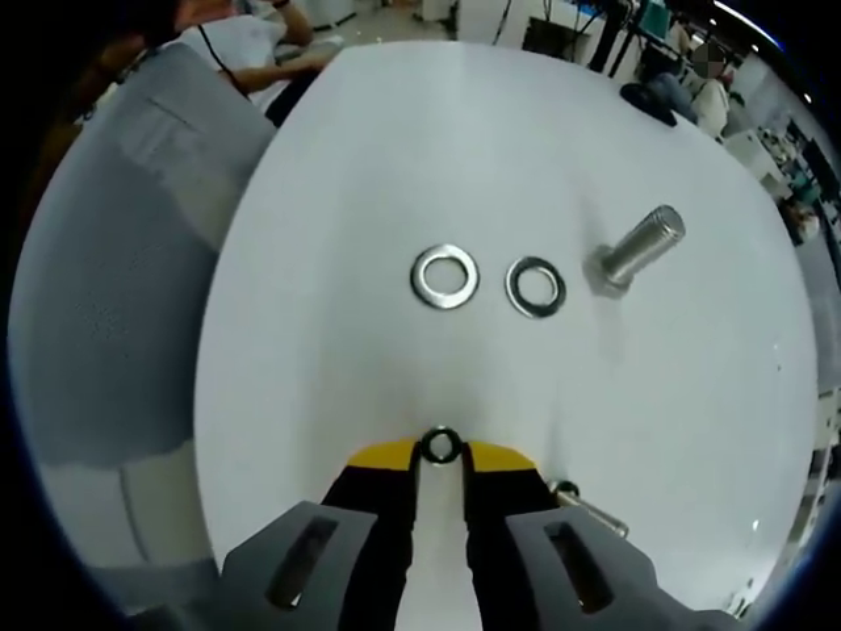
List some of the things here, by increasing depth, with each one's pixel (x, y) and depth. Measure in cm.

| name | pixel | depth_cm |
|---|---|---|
| large silver bolt | [610, 271] | 13.0 |
| metal washer | [442, 301] | 14.0 |
| metal washer | [526, 263] | 14.6 |

